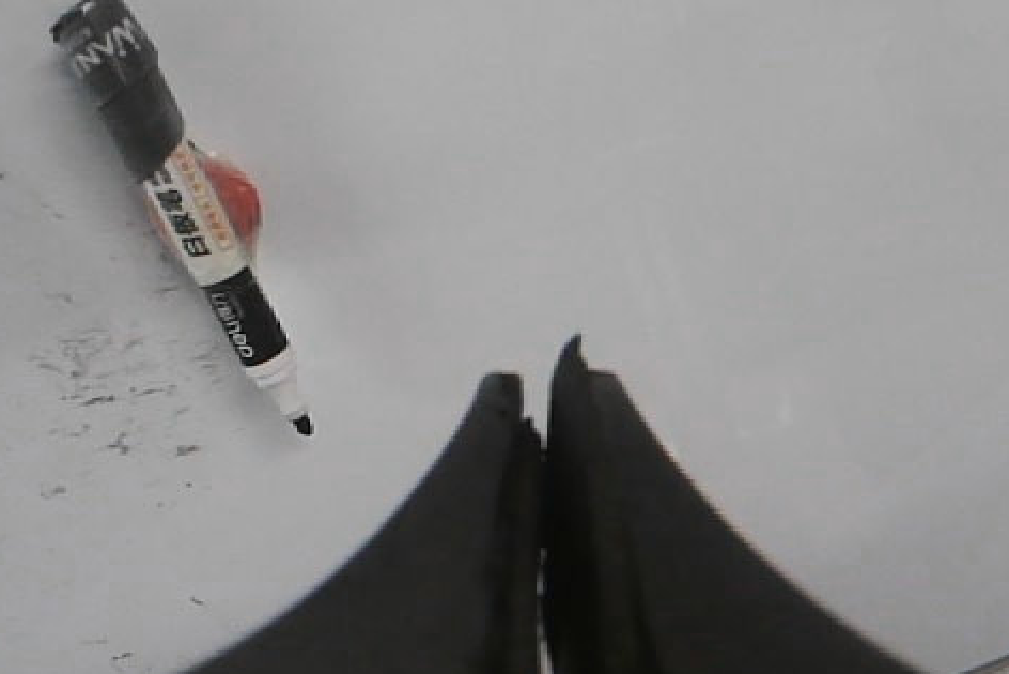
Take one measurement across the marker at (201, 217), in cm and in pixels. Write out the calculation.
Real size ≈ 12.8 cm
Edges: (81, 3), (305, 402)
Size in pixels = √((305 - 81)² + (402 - 3)²) = 458 px
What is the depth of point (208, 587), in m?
0.35
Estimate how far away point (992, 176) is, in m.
0.38
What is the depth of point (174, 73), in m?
0.30
